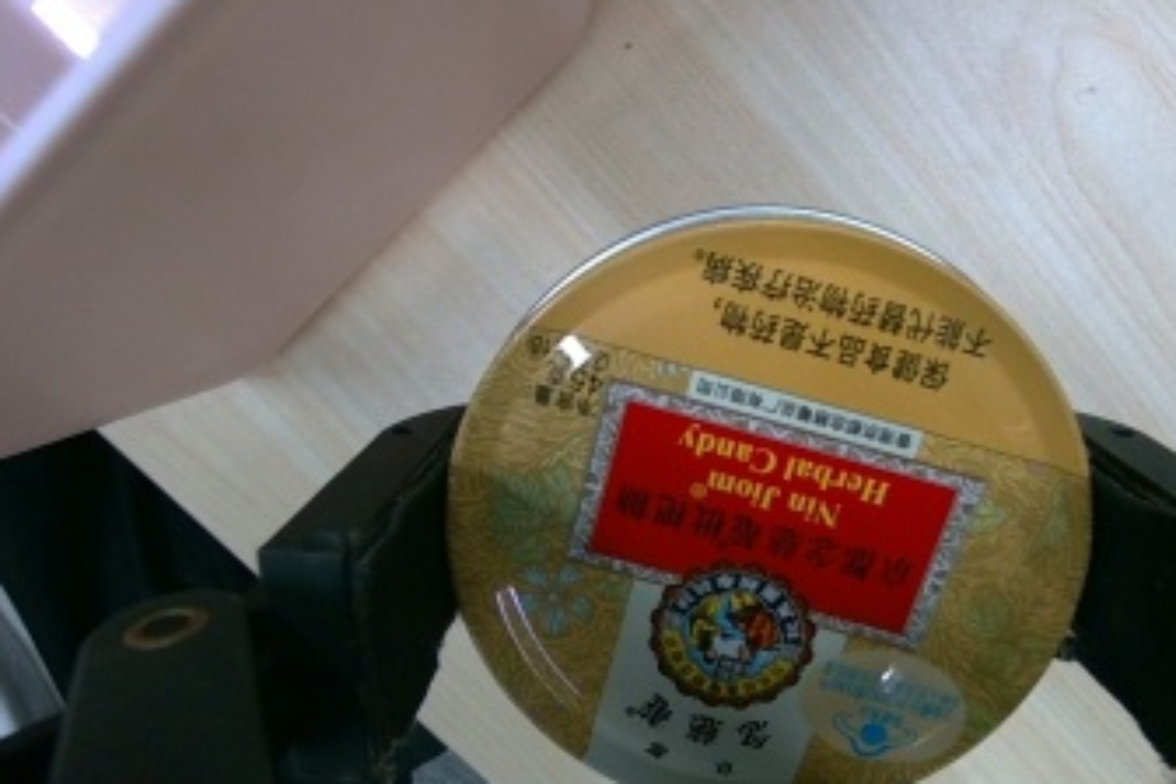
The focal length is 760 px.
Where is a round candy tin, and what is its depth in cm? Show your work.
Pixel: (771, 474)
Opposite edges: (449, 509), (1086, 509)
Apparent span = 1086 - 449 = 637 px
Real span ≈ 6.0 cm
Depth = focal length × real span / apparent span = 760 × 6.0 / 637 = 7.2 cm
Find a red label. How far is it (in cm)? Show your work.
Pixel: (722, 495)
Opposite edges: (611, 476), (929, 562)
Apparent span = √((929 - 611)² + (562 - 476)²) = 329 px
Real span ≈ 3.1 cm
Depth = focal length × real span / apparent span = 760 × 3.1 / 329 = 7.2 cm
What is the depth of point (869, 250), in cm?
6.6
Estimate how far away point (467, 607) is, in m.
0.075
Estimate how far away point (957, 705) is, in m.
0.074
